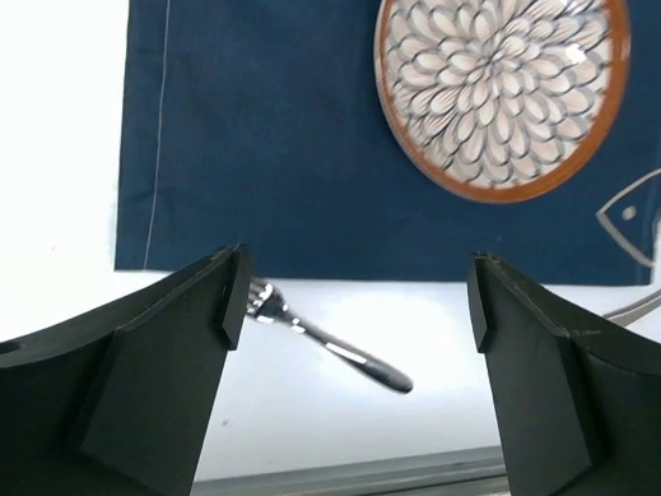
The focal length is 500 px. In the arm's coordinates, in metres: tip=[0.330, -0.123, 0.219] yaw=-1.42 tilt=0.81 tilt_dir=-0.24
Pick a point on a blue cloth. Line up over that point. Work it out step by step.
Blue cloth: pixel (257, 143)
Where the gripper would land: (256, 189)
Error right in the image ~ 0.002 m
Error up in the image ~ 0.031 m
Image right, in the arm's axes = (cos(yaw), sin(yaw)) = (cos(-1.42), sin(-1.42)) = (0.150, -0.989)
Image up, in the arm's axes = (-sin(yaw), cos(yaw)) = (0.989, 0.150)
Move = error right * image right + error up * image up = 0.002 * (0.150, -0.989) + 0.031 * (0.989, 0.150) = (0.031, 0.003) m
Goal = tip + move = (0.330, -0.123) + (0.031, 0.003) = (0.361, -0.120) m
Length of the move = sqrt(0.031**2 + 0.003**2) = 0.031 m
Lined up to begin with (within 0.02 m)? 0.031 >= 0.02, so no
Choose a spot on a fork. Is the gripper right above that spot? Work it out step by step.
Fork: pixel (266, 306)
Where the gripper would land: (256, 189)
Error right in the image ~ 0.005 m
Error up in the image ~ -0.084 m
Image right, in the arm's axes = (cos(yaw), sin(yaw)) = (cos(-1.42), sin(-1.42)) = (0.150, -0.989)
Image up, in the arm's axes = (-sin(yaw), cos(yaw)) = (0.989, 0.150)
Move = error right * image right + error up * image up = 0.005 * (0.150, -0.989) + (-0.084) * (0.989, 0.150) = (-0.082, -0.018) m
Goal = tip + move = (0.330, -0.123) + (-0.082, -0.018) = (0.248, -0.141) m
Length of the move = sqrt((-0.082)**2 + (-0.018)**2) = 0.084 m
Lined up (within 0.02 m)? 0.084 >= 0.02, so no
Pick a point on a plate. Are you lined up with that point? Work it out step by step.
Plate: pixel (504, 28)
Where the gripper would land: (256, 189)
Error right in the image ~ 0.183 m
Error up in the image ~ 0.116 m
Image right, in the arm's axes = (cos(yaw), sin(yaw)) = (cos(-1.42), sin(-1.42)) = (0.150, -0.989)
Image up, in the arm's axes = (-sin(yaw), cos(yaw)) = (0.989, 0.150)
Move = error right * image right + error up * image up = 0.183 * (0.150, -0.989) + 0.116 * (0.989, 0.150) = (0.142, -0.164) m
Goal = tip + move = (0.330, -0.123) + (0.142, -0.164) = (0.472, -0.287) m
Length of the move = sqrt(0.142**2 + (-0.164)**2) = 0.217 m
Lined up (within 0.02 m)? 0.217 >= 0.02, so no
